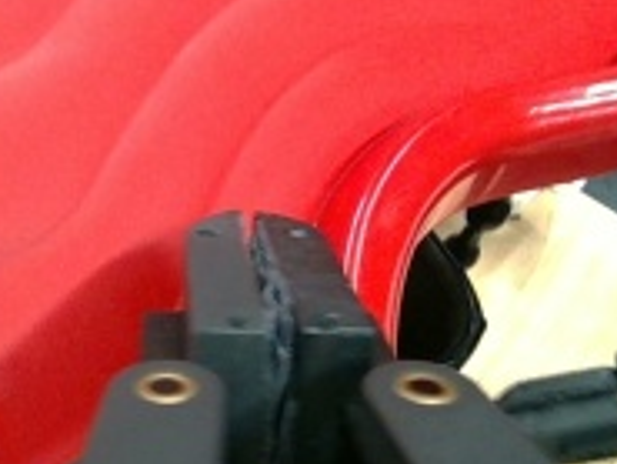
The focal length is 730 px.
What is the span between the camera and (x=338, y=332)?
8.0cm

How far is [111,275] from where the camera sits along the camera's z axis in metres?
0.12

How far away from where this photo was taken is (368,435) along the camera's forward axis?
72 mm

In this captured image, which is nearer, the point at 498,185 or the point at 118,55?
the point at 118,55

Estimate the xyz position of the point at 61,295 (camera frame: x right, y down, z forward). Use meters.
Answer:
(-0.039, 0.010, 0.110)

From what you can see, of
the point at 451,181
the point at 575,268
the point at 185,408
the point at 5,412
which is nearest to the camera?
the point at 185,408

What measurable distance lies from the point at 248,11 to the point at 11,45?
47 mm

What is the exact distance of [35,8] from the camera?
0.11 metres

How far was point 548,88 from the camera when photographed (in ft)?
0.50

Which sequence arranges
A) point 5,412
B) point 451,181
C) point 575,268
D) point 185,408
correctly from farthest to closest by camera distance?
point 575,268
point 451,181
point 5,412
point 185,408

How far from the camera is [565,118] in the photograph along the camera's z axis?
0.15 metres

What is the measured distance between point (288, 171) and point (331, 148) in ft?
0.04

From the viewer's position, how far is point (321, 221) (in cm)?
13.2

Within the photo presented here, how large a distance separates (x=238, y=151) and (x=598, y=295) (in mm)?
482

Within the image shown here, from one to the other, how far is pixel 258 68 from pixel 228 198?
27 millimetres

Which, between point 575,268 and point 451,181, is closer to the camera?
point 451,181

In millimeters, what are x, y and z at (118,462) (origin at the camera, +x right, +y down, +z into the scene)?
(-16, 20, 60)

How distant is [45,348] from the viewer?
4.25 inches

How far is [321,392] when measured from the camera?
8.2cm

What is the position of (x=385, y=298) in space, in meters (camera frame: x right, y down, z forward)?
(0.010, 0.009, 0.104)

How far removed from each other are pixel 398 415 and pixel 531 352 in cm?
47.1

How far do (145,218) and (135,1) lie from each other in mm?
39

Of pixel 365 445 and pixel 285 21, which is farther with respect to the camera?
pixel 285 21
